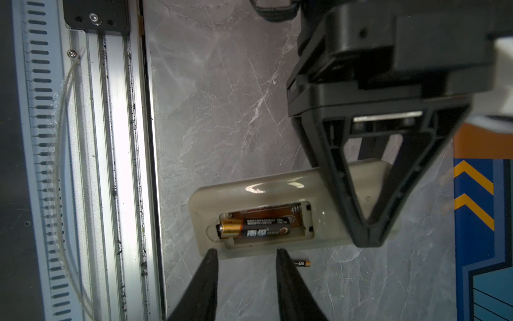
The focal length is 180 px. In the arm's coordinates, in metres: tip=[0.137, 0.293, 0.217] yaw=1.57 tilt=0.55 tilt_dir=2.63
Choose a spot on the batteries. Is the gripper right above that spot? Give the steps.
Batteries: pixel (255, 229)
Where the gripper would land: (238, 240)
Gap right in the picture ~ 0.009 m
Gap up in the picture ~ 0.007 m
Picture right, in the arm's axes = (cos(yaw), sin(yaw)) = (cos(1.57), sin(1.57)) = (0.001, 1.000)
Picture up, in the arm's axes = (-sin(yaw), cos(yaw)) = (-1.000, 0.001)
Move = gap right * picture right + gap up * picture up = 0.009 * (0.001, 1.000) + 0.007 * (-1.000, 0.001) = (-0.007, 0.009) m
Goal = tip + move = (0.137, 0.293) + (-0.007, 0.009) = (0.130, 0.302) m
Length of the move = sqrt((-0.007)**2 + 0.009**2) = 0.011 m
Lined up (within 0.02 m)? 0.011 < 0.02, so yes
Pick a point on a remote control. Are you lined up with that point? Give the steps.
Remote control: pixel (264, 188)
Where the gripper would land: (238, 240)
Gap right in the picture ~ 0.014 m
Gap up in the picture ~ 0.031 m
Picture right, in the arm's axes = (cos(yaw), sin(yaw)) = (cos(1.57), sin(1.57)) = (0.001, 1.000)
Picture up, in the arm's axes = (-sin(yaw), cos(yaw)) = (-1.000, 0.001)
Move = gap right * picture right + gap up * picture up = 0.014 * (0.001, 1.000) + 0.031 * (-1.000, 0.001) = (-0.031, 0.014) m
Goal = tip + move = (0.137, 0.293) + (-0.031, 0.014) = (0.106, 0.307) m
Length of the move = sqrt((-0.031)**2 + 0.014**2) = 0.034 m
Lined up (within 0.02 m)? 0.034 >= 0.02, so no
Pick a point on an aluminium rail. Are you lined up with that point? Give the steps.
Aluminium rail: pixel (116, 139)
Where the gripper would land: (238, 240)
Gap right in the picture ~ -0.131 m
Gap up in the picture ~ 0.073 m
Picture right, in the arm's axes = (cos(yaw), sin(yaw)) = (cos(1.57), sin(1.57)) = (0.001, 1.000)
Picture up, in the arm's axes = (-sin(yaw), cos(yaw)) = (-1.000, 0.001)
Move = gap right * picture right + gap up * picture up = -0.131 * (0.001, 1.000) + 0.073 * (-1.000, 0.001) = (-0.073, -0.131) m
Goal = tip + move = (0.137, 0.293) + (-0.073, -0.131) = (0.064, 0.162) m
Length of the move = sqrt((-0.073)**2 + (-0.131)**2) = 0.150 m
Lined up (within 0.02 m)? 0.150 >= 0.02, so no
